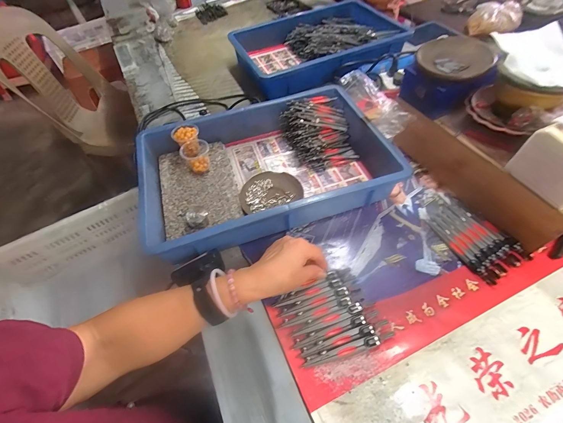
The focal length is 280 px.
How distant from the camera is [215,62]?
0.91 meters

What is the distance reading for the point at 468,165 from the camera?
471 millimetres

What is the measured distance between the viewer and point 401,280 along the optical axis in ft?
1.40

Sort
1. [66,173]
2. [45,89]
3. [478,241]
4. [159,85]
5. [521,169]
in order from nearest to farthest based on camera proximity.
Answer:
1. [521,169]
2. [478,241]
3. [159,85]
4. [45,89]
5. [66,173]

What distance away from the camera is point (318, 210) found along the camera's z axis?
45.5 cm

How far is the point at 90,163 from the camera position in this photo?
1487 millimetres

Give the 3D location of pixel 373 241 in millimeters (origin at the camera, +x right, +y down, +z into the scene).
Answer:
(155, 50, 466)

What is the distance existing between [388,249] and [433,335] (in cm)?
13.6

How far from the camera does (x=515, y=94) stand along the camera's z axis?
16.55 inches

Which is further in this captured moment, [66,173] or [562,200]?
[66,173]

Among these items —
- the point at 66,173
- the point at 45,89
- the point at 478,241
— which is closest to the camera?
the point at 478,241

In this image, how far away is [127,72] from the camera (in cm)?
85.5

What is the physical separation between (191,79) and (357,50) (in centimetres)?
46.5

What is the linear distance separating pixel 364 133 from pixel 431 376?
0.43m

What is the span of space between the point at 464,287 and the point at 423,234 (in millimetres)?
97

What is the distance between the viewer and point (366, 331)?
37.6 centimetres

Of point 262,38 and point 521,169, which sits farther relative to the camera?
point 262,38

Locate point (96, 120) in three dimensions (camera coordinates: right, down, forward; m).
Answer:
(-0.820, -0.402, 1.240)

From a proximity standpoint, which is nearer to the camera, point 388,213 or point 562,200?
point 562,200

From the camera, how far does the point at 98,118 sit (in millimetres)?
1242

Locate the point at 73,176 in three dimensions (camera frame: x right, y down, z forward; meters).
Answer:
(-1.137, -0.193, 1.525)

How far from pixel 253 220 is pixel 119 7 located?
1.41m

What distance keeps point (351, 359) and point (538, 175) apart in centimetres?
35.0
